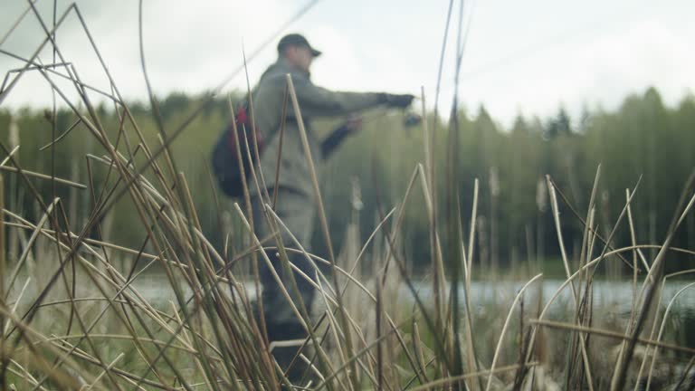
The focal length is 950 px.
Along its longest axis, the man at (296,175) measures 1.73m.
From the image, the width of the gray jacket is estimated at 0.62m.
